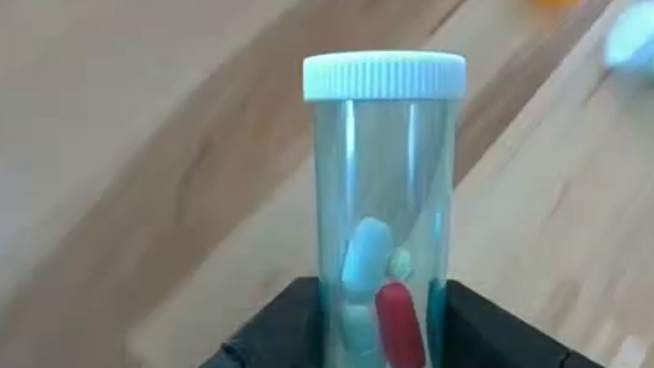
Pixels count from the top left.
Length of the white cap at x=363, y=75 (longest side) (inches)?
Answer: ~1.1 in
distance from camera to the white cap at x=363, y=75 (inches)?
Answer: ~3.4 in
